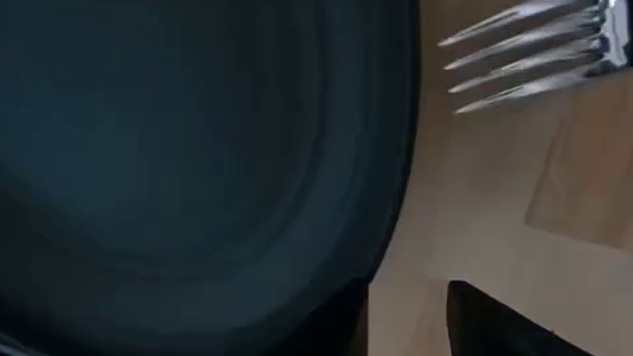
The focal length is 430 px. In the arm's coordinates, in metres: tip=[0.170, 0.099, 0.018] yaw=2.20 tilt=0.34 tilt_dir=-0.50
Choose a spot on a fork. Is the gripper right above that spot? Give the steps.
Fork: at (616, 26)
Spot straight below the gripper: (442, 238)
Error right in the picture ≈ 0.036 m
Error up in the picture ≈ 0.064 m
Picture right, in the arm's axes = (cos(yaw), sin(yaw)) = (cos(2.20), sin(2.20)) = (-0.589, 0.808)
Picture up, in the arm's axes = (-sin(yaw), cos(yaw)) = (-0.808, -0.589)
Move = error right × picture right + error up × picture up = 0.036 × (-0.589, 0.808) + 0.064 × (-0.808, -0.589) = (-0.073, -0.009) m
Target = tip + move = (0.170, 0.099) + (-0.073, -0.009) = (0.097, 0.090) m
Length of the move = √((-0.073)² + (-0.009)²) = 0.074 m
Lined up (within 0.02 m)? 0.074 ≥ 0.02, so no
